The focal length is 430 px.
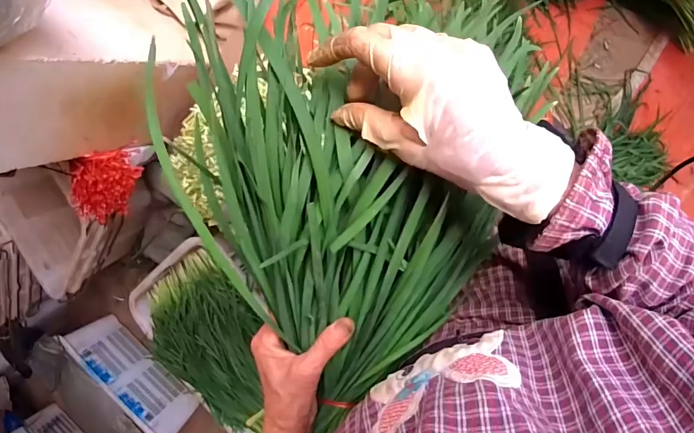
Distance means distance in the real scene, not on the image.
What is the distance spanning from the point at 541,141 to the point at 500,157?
0.036m

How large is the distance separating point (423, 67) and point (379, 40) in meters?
0.030

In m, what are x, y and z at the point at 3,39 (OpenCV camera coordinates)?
(-0.522, -0.248, 0.459)

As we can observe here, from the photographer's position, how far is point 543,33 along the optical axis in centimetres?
100.4

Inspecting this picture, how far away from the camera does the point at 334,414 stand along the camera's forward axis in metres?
0.400

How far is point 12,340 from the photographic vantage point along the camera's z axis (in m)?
1.515

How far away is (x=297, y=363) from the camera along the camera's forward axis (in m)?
0.351

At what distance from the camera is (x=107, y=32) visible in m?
0.834

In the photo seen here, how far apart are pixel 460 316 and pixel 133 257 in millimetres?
1616

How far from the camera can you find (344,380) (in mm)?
385

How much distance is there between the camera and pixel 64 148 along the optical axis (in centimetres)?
81.5

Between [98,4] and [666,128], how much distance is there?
64.36 inches

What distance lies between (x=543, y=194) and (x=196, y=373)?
120.3 centimetres

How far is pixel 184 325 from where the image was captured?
1148 millimetres

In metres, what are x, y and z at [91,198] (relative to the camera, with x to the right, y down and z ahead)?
(-0.590, -0.027, 0.878)

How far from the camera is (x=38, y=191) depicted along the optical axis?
4.807 ft

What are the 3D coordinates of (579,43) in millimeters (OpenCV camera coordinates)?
(651, -462, 1004)
